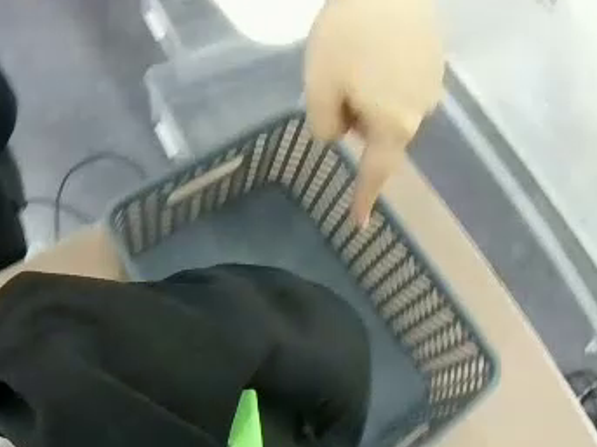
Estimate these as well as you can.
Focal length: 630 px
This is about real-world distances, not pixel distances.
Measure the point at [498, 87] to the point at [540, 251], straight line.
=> Approx. 0.51 m.
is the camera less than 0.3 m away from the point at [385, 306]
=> Nope.
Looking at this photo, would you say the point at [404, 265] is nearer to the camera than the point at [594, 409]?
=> Yep.
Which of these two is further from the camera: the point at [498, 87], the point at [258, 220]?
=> The point at [498, 87].
